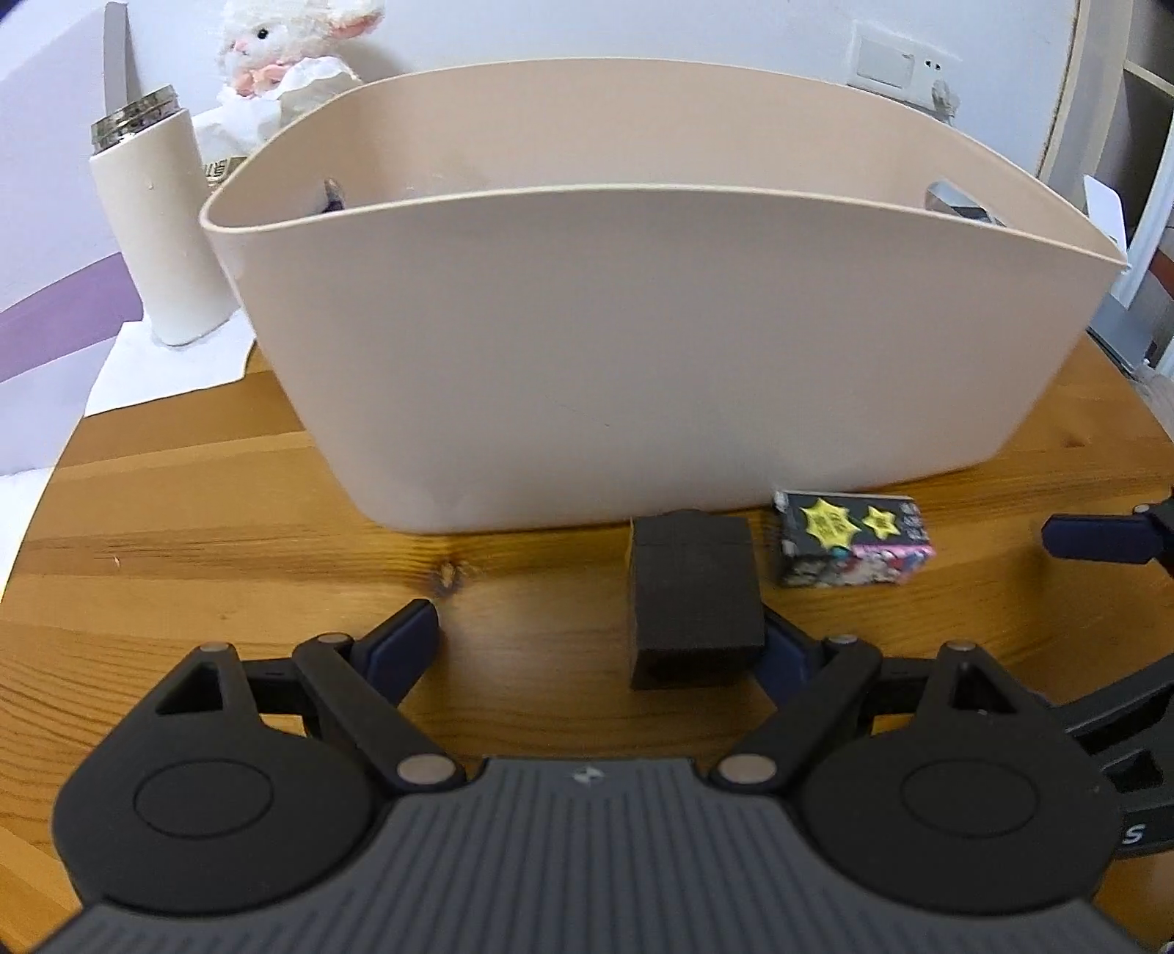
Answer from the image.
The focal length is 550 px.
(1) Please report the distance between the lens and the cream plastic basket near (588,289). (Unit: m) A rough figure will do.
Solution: Around 0.10m
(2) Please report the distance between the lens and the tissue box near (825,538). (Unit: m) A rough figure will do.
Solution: Around 0.15m
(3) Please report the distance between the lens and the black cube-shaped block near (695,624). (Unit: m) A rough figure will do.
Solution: Around 0.12m
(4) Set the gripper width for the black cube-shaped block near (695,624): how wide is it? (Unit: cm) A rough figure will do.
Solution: Around 3cm
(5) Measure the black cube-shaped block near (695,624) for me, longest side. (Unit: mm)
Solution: Around 46mm
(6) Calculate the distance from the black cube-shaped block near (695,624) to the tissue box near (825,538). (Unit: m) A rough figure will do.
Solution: Around 0.06m
